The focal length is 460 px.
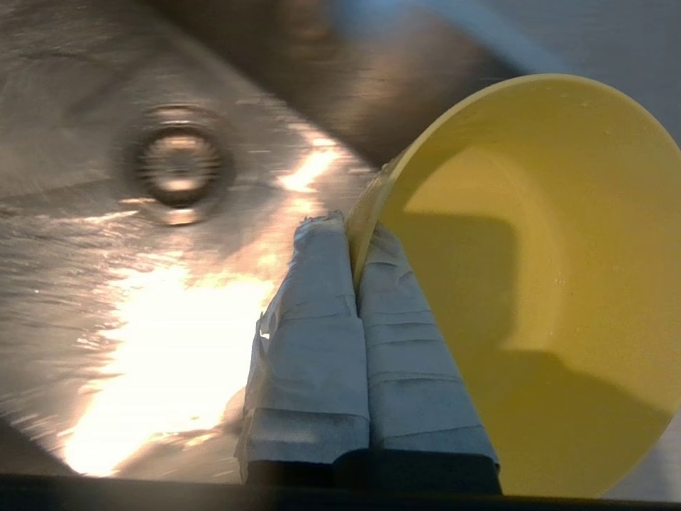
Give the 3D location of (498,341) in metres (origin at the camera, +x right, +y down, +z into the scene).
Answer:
(0.066, 0.036, 0.197)

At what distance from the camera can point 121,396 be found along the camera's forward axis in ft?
1.283

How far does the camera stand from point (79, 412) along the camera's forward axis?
0.382 meters

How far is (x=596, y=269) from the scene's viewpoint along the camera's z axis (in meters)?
0.192

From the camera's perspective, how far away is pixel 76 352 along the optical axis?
39.5 cm

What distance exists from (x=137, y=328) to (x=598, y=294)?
0.366 m

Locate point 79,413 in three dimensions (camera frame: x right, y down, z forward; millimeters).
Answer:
(-230, 139, 382)

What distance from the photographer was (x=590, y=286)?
194 mm

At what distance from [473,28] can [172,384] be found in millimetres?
361

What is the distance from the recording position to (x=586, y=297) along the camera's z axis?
7.66 inches

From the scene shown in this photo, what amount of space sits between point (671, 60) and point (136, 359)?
0.437 meters

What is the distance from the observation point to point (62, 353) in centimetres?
39.3

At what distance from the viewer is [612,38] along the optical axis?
258mm

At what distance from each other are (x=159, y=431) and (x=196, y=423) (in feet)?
0.107

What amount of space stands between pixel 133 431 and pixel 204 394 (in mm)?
68

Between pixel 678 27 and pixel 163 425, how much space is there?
45.4 cm

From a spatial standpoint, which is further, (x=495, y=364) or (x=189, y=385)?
(x=189, y=385)

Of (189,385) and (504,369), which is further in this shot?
(189,385)

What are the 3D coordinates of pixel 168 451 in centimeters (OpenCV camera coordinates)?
(-15.0, 17.1, 38.6)

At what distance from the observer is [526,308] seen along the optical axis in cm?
19.9

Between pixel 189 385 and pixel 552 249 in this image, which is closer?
pixel 552 249
